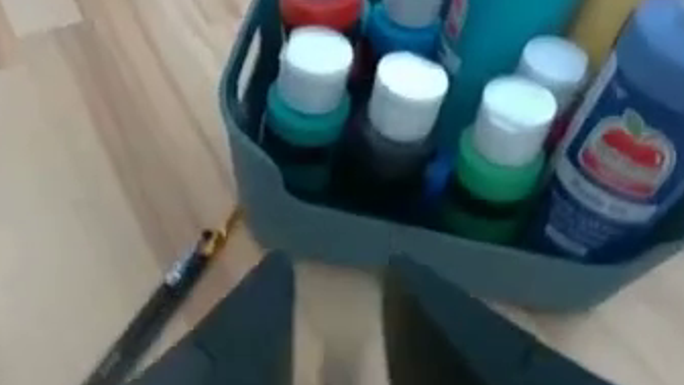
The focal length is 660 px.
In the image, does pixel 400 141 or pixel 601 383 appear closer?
pixel 601 383

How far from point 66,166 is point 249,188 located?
0.370 ft

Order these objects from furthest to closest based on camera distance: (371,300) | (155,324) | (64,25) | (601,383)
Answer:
(64,25) → (371,300) → (155,324) → (601,383)

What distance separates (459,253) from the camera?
0.273 meters

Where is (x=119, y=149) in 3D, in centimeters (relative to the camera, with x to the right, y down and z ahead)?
(-11.7, -2.2, 33.6)

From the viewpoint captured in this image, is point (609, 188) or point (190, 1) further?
point (190, 1)

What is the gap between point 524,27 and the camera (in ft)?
0.906

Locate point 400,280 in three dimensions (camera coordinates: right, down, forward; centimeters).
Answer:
(0.8, 1.3, 9.5)

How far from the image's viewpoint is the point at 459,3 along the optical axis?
0.947ft

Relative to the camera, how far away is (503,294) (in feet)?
0.981

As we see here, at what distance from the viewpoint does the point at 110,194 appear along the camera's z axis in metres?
0.317

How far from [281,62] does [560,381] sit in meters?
0.201

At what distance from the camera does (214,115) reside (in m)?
0.362

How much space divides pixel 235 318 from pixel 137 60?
1.098 ft

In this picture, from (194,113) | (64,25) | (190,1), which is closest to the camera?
(194,113)

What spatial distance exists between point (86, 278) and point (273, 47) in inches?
5.28

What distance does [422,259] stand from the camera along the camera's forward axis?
0.283 m

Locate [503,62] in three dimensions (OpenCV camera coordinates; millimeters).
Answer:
(68, -55, 288)

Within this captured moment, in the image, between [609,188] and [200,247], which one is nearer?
[609,188]

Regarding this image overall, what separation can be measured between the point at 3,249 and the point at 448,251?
0.649 ft

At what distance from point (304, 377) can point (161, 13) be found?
10.11 inches

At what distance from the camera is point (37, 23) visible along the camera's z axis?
15.30 inches

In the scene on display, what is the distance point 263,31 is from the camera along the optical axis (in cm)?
29.3
